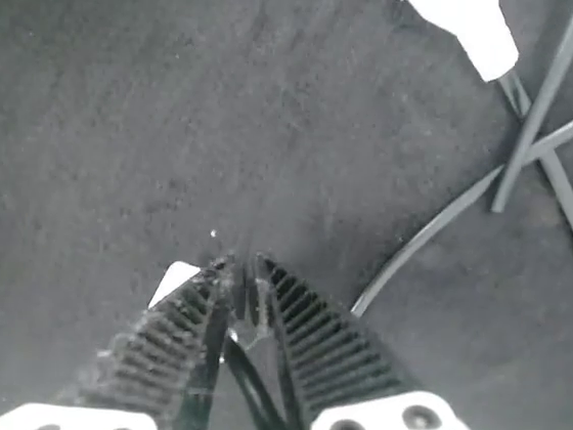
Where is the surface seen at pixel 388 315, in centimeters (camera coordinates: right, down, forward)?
(3.6, 3.5, 16.5)

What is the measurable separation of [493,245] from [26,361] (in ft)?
0.554

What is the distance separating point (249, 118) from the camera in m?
0.135

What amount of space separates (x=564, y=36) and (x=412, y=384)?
0.105 meters

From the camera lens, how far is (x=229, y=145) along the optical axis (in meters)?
0.138

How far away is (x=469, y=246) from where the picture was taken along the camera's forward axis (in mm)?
155

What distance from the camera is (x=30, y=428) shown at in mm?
72

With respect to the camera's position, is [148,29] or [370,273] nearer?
[148,29]

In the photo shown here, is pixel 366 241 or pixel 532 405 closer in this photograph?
pixel 366 241

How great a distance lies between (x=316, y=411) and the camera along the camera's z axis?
0.081 metres

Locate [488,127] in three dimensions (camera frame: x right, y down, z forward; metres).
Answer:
(0.059, -0.026, 0.139)

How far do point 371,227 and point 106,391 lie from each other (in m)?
0.095

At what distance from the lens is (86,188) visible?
0.142 metres

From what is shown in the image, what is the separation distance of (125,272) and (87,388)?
0.076 m

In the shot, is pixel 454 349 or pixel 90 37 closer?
pixel 90 37

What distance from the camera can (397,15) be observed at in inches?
4.91

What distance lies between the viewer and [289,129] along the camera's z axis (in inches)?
5.38

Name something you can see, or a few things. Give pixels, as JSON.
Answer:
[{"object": "thin dark wire", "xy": [248, 378]}]
